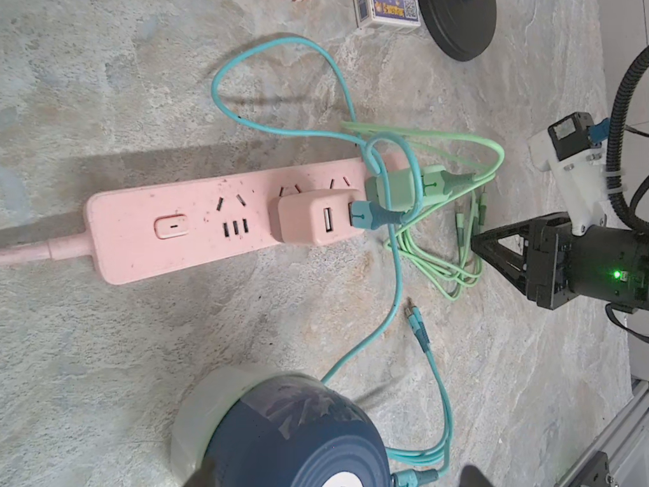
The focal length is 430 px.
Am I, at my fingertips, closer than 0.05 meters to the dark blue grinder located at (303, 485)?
no
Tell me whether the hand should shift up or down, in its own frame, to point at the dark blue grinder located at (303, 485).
down
